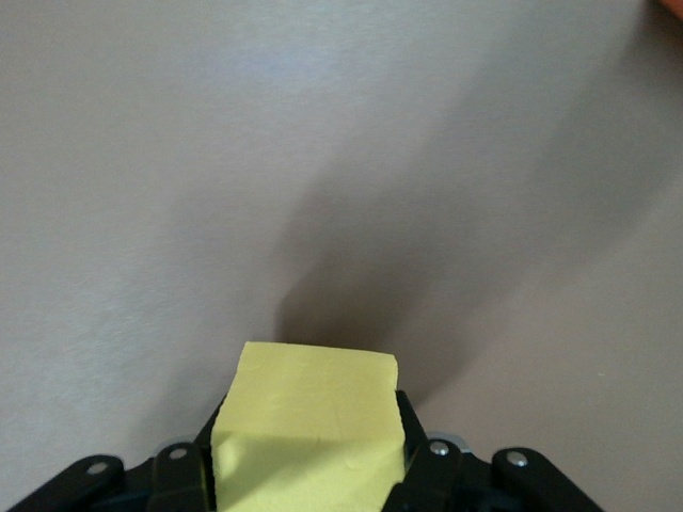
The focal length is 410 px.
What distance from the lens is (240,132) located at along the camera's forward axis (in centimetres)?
16.8

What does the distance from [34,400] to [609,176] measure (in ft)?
0.927

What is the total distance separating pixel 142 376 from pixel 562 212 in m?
0.207

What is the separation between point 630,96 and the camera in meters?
0.175

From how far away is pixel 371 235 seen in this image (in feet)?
0.597

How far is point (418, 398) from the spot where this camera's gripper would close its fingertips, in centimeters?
6.3

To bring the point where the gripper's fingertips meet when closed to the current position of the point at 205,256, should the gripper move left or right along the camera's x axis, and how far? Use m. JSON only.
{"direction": "left", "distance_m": 0.049}

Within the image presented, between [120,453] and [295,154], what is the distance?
6.61 inches

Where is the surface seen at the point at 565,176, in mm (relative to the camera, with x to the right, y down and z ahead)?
(98, -36, 181)

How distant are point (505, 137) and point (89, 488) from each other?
18.5cm

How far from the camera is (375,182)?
17.7 centimetres

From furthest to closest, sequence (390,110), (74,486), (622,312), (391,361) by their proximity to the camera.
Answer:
1. (622,312)
2. (390,110)
3. (391,361)
4. (74,486)

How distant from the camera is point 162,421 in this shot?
19.8cm

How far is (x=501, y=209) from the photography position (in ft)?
0.601

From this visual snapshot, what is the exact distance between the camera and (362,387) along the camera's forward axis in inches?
5.22

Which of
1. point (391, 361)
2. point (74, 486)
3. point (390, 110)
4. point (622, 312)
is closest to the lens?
point (74, 486)

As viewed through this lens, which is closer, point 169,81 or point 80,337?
point 169,81

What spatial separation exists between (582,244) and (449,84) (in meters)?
0.096

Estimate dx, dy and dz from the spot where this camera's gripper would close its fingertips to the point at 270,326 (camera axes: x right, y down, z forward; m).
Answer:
(-0.023, -0.028, 0.026)

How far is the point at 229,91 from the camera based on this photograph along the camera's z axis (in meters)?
0.164

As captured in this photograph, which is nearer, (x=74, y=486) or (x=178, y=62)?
(x=74, y=486)

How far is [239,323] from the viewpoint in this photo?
7.41 inches

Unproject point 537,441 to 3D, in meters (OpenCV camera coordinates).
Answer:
(0.101, 0.096, 0.214)

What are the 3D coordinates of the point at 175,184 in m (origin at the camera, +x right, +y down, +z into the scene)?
(-0.070, -0.031, 0.171)

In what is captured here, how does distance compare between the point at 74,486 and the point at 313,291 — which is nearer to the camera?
the point at 74,486

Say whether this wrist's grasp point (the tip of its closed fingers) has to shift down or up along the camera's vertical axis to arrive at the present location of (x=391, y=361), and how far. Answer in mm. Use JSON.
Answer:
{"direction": "up", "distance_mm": 22}

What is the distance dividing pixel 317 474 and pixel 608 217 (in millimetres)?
168
